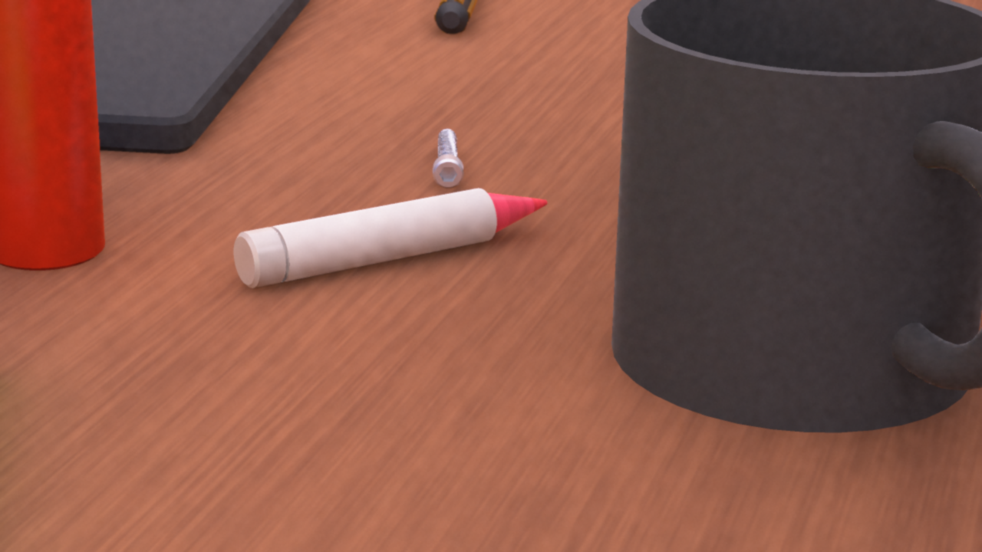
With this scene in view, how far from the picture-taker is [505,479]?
40.6cm

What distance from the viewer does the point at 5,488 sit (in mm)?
397

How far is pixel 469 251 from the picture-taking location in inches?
20.83

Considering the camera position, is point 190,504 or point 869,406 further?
point 869,406

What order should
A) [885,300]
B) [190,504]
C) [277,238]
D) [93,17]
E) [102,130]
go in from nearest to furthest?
1. [190,504]
2. [885,300]
3. [277,238]
4. [102,130]
5. [93,17]

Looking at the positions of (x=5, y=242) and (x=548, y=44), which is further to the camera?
(x=548, y=44)

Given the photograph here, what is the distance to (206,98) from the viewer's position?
0.622 m

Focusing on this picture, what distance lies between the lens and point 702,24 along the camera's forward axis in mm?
474

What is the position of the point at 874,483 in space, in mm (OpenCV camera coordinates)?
(82, 44, 408)

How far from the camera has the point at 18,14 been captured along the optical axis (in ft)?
1.581

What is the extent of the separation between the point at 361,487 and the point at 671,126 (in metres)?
0.104

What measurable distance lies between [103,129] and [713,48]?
214mm

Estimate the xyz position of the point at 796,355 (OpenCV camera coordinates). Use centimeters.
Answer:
(6.7, 1.8, 42.3)

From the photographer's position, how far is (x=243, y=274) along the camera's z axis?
501 mm

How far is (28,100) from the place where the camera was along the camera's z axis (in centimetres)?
49.1

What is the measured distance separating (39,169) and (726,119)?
189 millimetres

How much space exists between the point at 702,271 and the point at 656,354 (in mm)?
27
